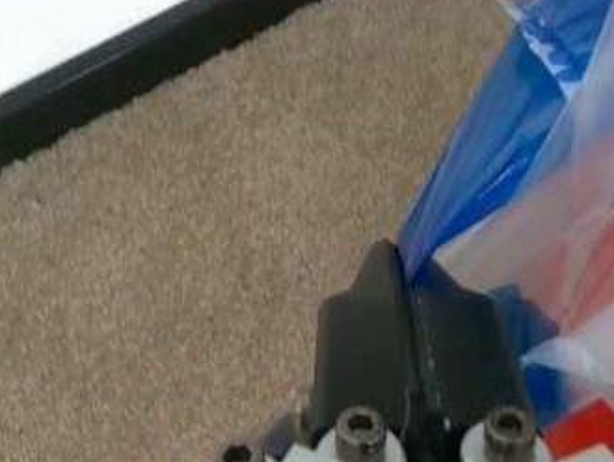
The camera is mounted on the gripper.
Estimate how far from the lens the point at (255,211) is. 43.8 centimetres.
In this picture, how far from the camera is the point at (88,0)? 37.8 centimetres.
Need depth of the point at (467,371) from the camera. 10.2 centimetres.
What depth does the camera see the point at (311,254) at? 43.2 centimetres.
